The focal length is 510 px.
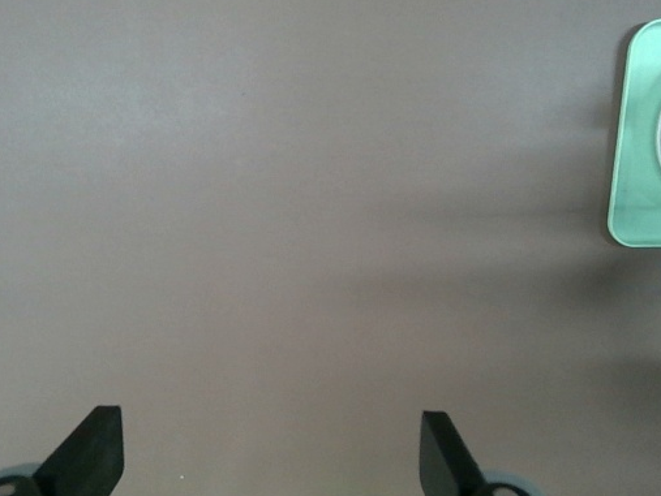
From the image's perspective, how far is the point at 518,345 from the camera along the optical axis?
26.37 inches

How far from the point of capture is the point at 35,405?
2.111ft

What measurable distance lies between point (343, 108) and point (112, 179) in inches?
11.40

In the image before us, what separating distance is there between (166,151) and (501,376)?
1.690 ft

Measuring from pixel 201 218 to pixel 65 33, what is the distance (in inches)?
10.28

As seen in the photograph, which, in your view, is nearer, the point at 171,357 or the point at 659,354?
the point at 171,357

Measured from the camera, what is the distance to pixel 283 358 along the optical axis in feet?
2.141

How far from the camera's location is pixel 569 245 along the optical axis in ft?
2.129

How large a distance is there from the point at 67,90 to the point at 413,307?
49.6 cm

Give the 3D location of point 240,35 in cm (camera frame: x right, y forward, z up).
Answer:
(-10.4, 57.6, 24.5)

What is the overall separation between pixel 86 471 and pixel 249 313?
1.698ft

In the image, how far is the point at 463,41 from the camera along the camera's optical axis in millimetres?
594

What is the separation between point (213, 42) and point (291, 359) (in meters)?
0.400

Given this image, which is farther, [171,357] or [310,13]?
[171,357]

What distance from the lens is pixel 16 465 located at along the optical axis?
658mm

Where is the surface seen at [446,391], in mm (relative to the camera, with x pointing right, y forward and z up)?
(152, 675, -190)

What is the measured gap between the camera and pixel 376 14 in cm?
58.2

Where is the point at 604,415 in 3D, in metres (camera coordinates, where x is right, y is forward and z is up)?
(0.368, 0.696, -0.227)

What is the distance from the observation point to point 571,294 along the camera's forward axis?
0.661m

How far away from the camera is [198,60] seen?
1.894 feet

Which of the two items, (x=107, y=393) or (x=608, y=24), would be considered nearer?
(x=608, y=24)
